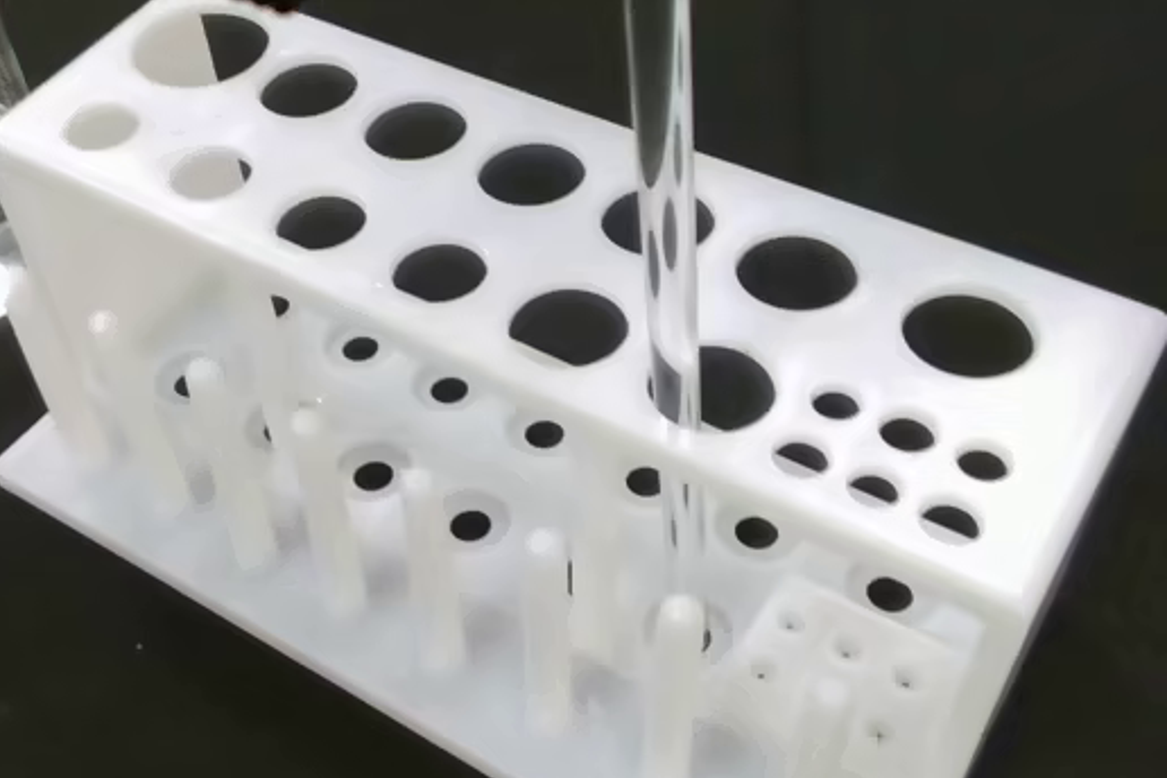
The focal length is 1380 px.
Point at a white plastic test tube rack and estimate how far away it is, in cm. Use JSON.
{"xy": [331, 304], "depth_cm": 25.8}
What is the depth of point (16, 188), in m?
0.30
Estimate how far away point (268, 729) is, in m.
0.30
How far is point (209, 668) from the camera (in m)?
0.31
